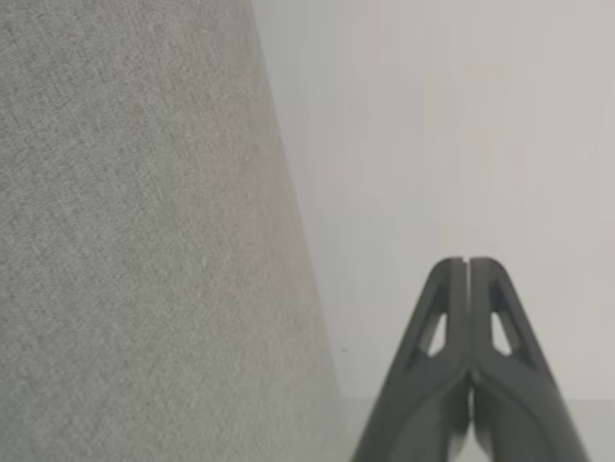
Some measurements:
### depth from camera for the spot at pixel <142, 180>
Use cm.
25.9

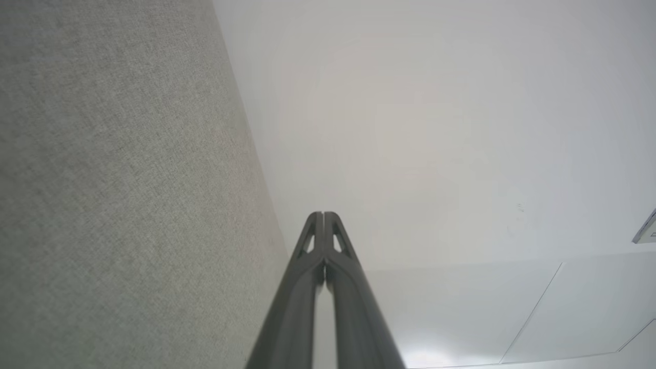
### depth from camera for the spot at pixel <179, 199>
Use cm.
20.5

